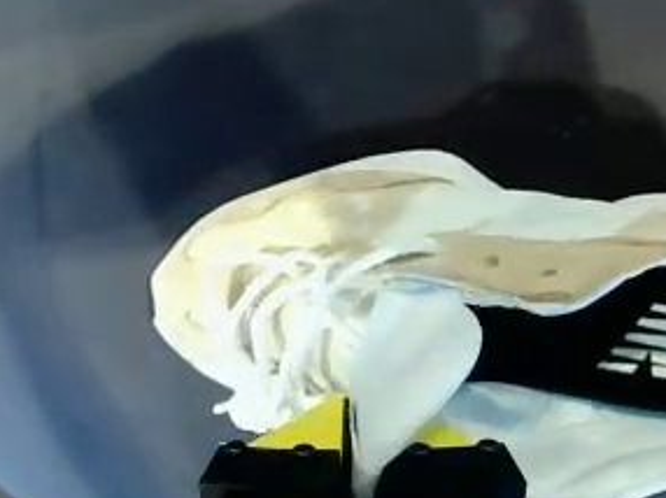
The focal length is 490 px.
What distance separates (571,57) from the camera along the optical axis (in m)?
0.180

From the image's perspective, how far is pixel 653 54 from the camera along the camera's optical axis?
16.5 centimetres

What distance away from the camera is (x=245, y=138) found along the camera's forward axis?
0.805 ft

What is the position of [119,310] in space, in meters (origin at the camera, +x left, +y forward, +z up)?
(0.141, 0.304, -0.043)

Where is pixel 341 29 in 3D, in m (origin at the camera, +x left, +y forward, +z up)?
(-0.003, 0.216, 0.103)

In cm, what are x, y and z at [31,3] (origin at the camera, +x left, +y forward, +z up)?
(24.6, 30.3, 18.8)

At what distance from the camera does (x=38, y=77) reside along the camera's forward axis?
1.008 ft

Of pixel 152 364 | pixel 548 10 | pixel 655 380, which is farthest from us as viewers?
pixel 152 364

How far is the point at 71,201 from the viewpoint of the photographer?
1.008 ft

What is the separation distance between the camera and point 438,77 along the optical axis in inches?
8.03

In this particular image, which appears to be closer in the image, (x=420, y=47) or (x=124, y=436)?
(x=420, y=47)

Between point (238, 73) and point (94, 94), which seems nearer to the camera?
point (238, 73)

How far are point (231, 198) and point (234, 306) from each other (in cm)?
9.2

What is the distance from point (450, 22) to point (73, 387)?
14.40 inches

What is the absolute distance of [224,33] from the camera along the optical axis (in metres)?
0.240

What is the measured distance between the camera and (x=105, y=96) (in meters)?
0.280

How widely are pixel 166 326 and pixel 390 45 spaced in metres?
0.160

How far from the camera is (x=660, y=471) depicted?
12.2 centimetres

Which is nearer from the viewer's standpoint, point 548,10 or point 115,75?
point 548,10

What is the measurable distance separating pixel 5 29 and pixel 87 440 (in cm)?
35.0

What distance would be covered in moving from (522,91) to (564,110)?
0.020 m

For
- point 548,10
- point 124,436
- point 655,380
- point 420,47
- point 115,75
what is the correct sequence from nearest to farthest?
1. point 655,380
2. point 548,10
3. point 420,47
4. point 115,75
5. point 124,436

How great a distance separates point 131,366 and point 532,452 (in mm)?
259
